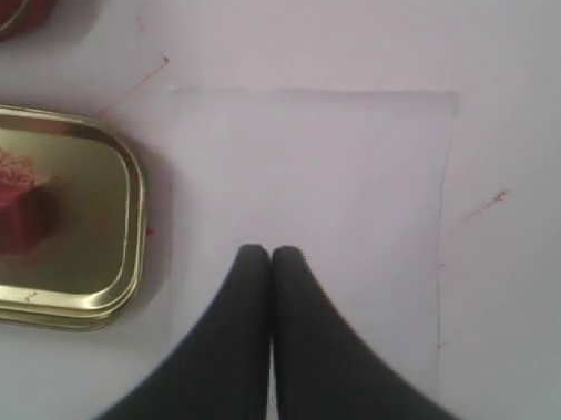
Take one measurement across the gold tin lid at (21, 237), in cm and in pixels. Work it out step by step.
Actual size: about 8.5 cm
Edges: (13, 320), (35, 111)
Size in the image = sqrt((35 - 13)^2 + (320 - 111)^2) = 210 px
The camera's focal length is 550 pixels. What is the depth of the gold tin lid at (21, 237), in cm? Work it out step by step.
Distance = focal length * actual size / size in the image = 550 * 8.5 / 210 = 22.3 cm
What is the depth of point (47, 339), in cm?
22.2
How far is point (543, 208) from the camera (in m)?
0.202
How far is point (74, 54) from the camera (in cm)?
20.6
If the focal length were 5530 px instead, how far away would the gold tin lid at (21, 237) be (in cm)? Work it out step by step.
Distance = focal length * actual size / size in the image = 5530 * 8.5 / 210 = 223.8 cm
